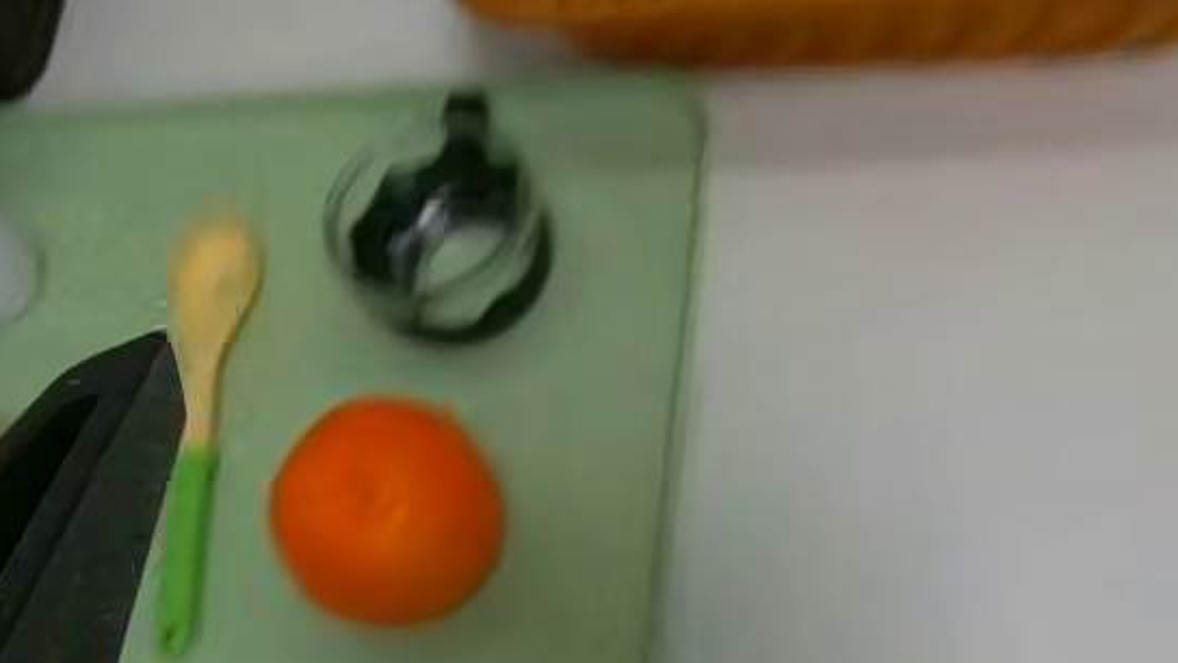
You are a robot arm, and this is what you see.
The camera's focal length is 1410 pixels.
How far is the orange from where the picture was taken? A rough figure will do. -> 0.42 meters.
For my lab report, what is the width of the orange? A rough figure will do. -> 0.07 meters.
